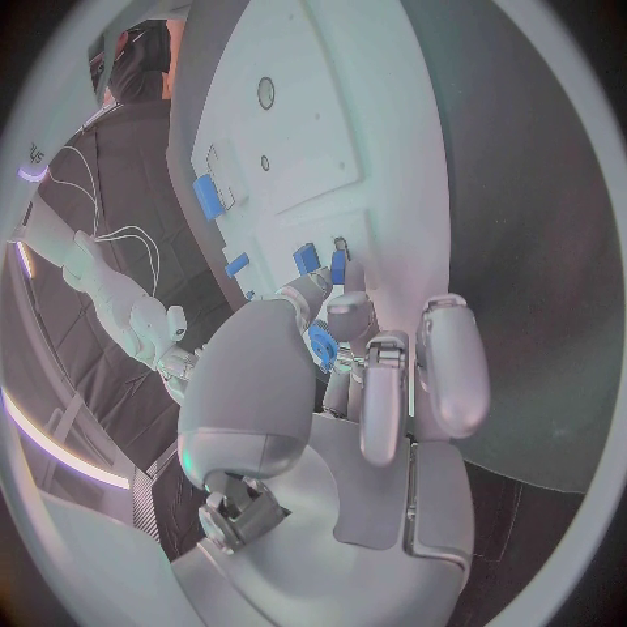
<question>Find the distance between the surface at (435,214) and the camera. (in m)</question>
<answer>In camera coordinates, the surface at (435,214) has a depth of 0.084 m.</answer>
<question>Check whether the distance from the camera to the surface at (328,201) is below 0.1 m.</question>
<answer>No</answer>
